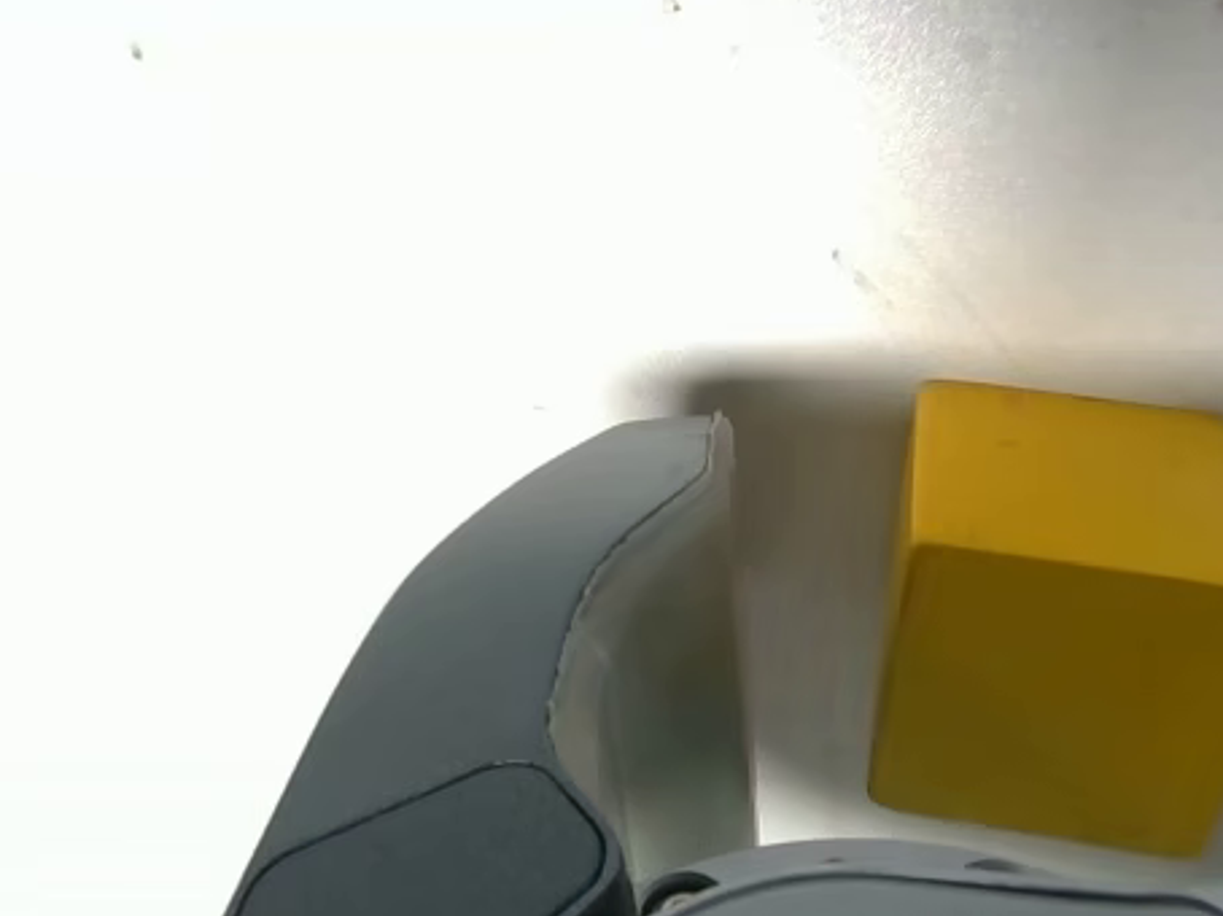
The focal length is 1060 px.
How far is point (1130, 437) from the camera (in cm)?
12.9
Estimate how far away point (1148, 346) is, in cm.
13.3
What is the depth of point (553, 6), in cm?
12.4
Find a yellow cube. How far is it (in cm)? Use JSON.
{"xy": [1100, 596], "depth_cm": 10.8}
